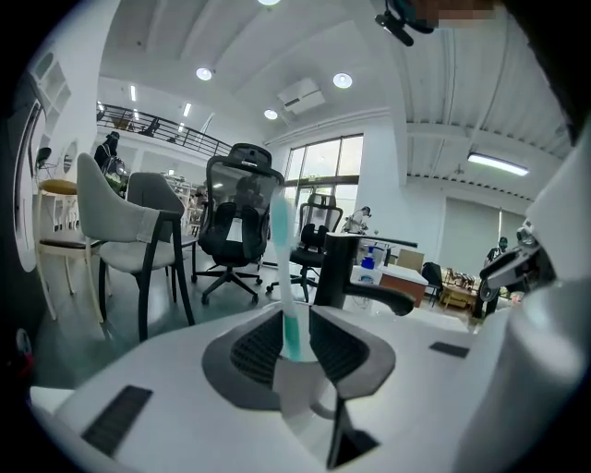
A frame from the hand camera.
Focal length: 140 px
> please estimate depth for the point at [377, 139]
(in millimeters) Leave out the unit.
3357
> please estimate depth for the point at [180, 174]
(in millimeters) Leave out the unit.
3971
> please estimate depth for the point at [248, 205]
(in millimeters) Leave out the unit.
929
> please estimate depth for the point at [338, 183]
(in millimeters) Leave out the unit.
4383
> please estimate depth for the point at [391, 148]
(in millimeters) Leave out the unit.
3094
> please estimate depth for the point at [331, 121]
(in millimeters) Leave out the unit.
3922
